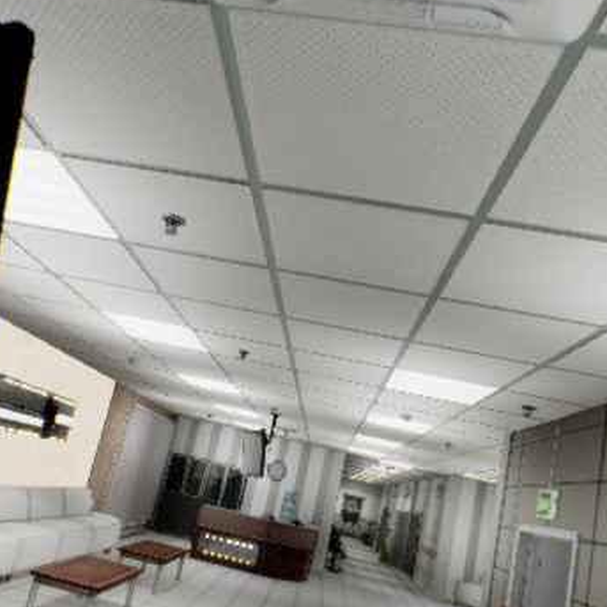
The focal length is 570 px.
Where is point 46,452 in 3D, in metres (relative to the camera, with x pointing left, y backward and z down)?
(4.29, -8.96, 2.51)

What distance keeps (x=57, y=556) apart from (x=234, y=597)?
3.01m

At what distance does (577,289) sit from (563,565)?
4.40m

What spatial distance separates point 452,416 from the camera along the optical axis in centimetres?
719

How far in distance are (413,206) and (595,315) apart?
1.43m

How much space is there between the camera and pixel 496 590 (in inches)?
255

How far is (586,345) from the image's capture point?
12.4 ft

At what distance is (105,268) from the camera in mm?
4308

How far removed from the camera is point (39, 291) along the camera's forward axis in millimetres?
5426

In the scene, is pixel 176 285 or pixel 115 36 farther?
pixel 176 285

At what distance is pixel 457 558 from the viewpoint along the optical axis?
48.5 ft

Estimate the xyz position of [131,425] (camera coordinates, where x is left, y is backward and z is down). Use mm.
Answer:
(3897, -12327, 2805)

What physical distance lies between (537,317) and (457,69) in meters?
2.08

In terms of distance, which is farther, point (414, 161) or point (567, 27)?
point (414, 161)

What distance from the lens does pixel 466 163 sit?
222 centimetres

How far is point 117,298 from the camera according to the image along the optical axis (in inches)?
200

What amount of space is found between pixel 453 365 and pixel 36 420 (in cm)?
654

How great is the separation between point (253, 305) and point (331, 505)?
40.3 ft

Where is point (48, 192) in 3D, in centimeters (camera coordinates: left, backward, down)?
(145, -320, -61)

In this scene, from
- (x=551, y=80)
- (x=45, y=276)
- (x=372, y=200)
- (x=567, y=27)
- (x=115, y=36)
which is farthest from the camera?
(x=45, y=276)

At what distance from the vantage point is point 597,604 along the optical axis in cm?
426

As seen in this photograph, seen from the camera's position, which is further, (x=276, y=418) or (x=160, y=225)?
(x=276, y=418)

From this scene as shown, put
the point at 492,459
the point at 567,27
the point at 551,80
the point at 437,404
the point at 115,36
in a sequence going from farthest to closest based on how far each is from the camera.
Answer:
the point at 492,459 > the point at 437,404 > the point at 115,36 > the point at 551,80 > the point at 567,27
